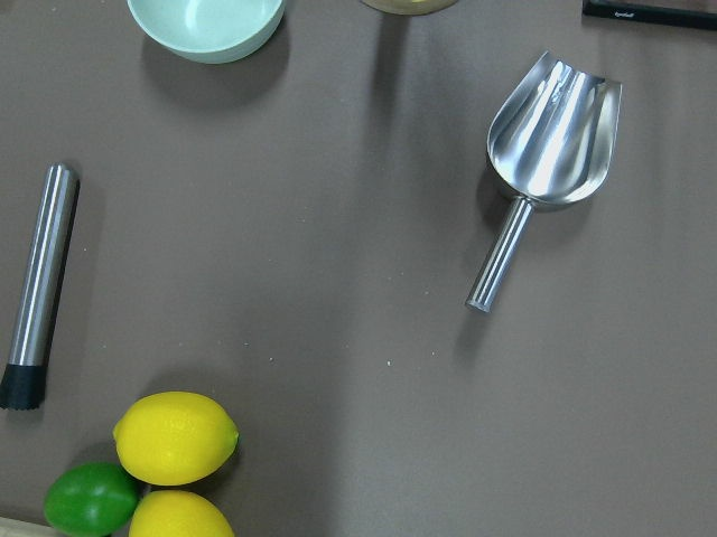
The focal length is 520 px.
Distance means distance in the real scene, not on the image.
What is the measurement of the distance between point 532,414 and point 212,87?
0.392m

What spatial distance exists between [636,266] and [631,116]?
130mm

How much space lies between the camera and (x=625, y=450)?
16.02 inches

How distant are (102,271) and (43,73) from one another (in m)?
0.197

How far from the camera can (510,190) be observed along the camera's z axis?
39.7 cm

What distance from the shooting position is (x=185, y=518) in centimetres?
36.4

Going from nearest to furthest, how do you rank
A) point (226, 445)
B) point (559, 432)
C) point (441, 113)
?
point (226, 445) → point (559, 432) → point (441, 113)

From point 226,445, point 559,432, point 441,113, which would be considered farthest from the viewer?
point 441,113

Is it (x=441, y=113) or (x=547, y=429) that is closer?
(x=547, y=429)

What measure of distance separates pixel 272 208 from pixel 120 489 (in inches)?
9.72

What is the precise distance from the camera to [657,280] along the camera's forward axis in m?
0.424

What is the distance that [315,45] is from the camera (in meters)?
0.466

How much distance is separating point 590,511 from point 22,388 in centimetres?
45.9

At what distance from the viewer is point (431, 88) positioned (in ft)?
1.494

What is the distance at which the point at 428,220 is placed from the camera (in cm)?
43.9

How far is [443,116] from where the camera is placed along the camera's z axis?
45.1 cm

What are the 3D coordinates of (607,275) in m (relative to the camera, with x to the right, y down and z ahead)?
(0.204, 0.007, 0.426)

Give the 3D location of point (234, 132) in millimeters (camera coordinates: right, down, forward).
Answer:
(-111, -119, 458)

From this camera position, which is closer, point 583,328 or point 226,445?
point 226,445

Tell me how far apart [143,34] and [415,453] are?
1.448 feet

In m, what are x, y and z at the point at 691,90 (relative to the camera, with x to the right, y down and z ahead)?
(0.286, -0.153, 0.444)

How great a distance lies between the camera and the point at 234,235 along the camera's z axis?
0.445 meters
